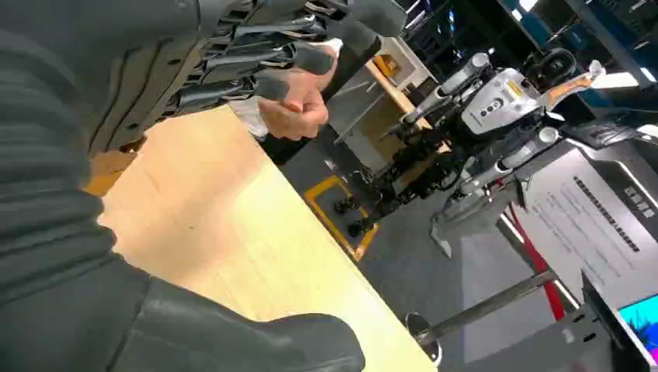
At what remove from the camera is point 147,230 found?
0.374 m

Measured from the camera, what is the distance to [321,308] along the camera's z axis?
54.1 cm

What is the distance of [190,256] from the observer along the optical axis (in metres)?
0.401

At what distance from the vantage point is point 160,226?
1.274 ft

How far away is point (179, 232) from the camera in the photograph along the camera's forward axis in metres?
0.404

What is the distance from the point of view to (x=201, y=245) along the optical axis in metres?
0.421

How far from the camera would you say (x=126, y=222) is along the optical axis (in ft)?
1.179

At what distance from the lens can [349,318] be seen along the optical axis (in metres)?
0.577

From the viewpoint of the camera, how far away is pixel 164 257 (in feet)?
1.221
